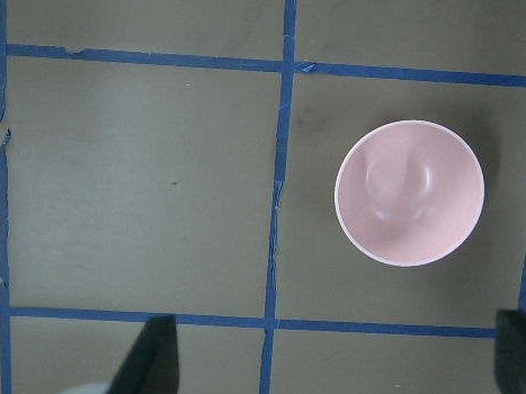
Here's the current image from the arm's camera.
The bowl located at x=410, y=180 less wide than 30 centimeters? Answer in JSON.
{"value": true}
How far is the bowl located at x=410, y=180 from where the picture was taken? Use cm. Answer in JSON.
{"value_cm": 46.7}
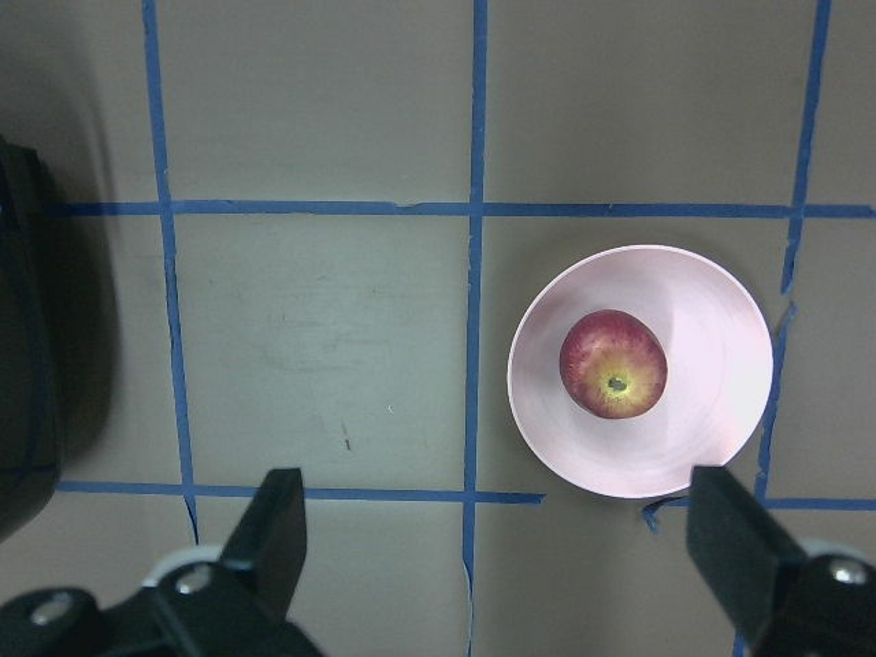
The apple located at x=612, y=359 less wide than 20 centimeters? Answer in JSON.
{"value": true}
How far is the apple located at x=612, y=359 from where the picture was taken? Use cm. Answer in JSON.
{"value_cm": 43.1}
